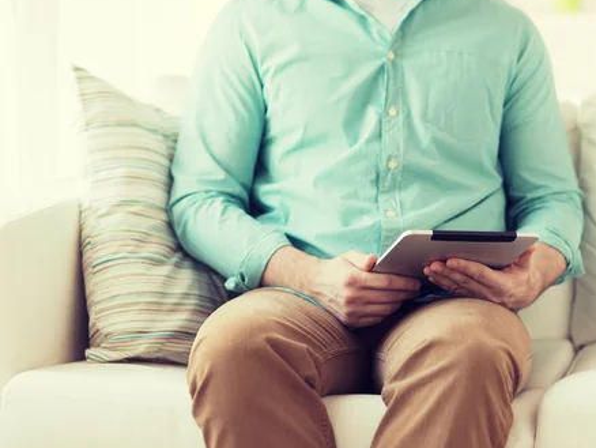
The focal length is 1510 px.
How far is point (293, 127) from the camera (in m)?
2.345
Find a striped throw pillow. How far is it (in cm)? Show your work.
Pixel: (134, 233)
Opposite edges: (106, 83), (155, 358)
Size in the image = √((155 − 106)² + (358 − 83)²) = 279 px
Actual size ≈ 41.9 cm
Distance from the camera = focal length × actual size ÷ size in the image = 1510 × 41.9 ÷ 279 = 226.8 cm
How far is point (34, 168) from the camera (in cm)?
292.2
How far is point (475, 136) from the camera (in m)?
2.362
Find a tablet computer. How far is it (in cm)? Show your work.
Pixel: (451, 248)
Opposite edges: (377, 260), (538, 240)
Size in the image = √((538 − 377)² + (260 − 240)²) = 162 px
Actual size ≈ 21.8 cm
Distance from the camera = focal length × actual size ÷ size in the image = 1510 × 21.8 ÷ 162 = 203.2 cm
